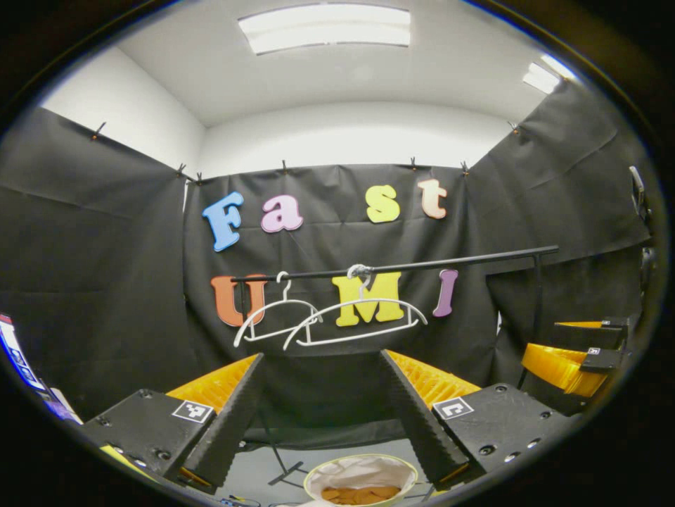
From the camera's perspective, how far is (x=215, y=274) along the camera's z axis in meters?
1.029

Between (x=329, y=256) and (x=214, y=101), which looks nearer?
(x=329, y=256)

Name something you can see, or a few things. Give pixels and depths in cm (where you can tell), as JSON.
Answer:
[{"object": "black rail", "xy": [408, 265], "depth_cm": 45.1}, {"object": "laundry hamper", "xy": [360, 479]}]

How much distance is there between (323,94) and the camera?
165.2 cm

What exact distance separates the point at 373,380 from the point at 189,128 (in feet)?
9.100

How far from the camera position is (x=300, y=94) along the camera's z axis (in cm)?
162.0

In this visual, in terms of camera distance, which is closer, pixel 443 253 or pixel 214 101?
pixel 443 253

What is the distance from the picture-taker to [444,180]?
109.2 cm

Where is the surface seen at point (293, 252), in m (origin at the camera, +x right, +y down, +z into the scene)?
(-0.209, -0.006, 1.069)

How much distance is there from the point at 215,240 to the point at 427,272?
1079 mm

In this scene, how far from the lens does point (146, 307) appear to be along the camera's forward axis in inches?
28.26

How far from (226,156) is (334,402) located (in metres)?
2.227

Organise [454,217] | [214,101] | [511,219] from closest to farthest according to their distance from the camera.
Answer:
[511,219], [454,217], [214,101]

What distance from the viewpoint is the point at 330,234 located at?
3.596 feet

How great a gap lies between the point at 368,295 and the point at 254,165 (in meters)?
1.446

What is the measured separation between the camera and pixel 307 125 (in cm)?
168.7

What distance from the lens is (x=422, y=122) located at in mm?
1637

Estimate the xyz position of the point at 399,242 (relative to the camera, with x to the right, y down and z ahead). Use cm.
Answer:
(29.9, -6.1, 107.8)
